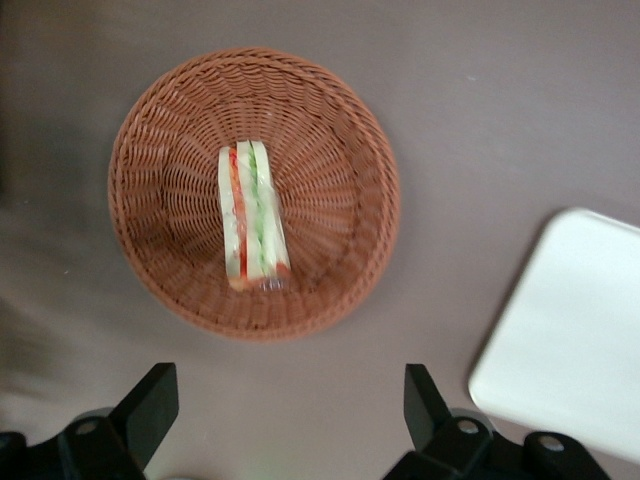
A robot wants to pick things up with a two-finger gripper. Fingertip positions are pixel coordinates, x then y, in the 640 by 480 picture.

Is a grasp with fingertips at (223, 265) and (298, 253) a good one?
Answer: Yes

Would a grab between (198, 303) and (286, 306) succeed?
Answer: No

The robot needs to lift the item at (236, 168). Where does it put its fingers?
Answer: [[218, 219], [286, 202]]

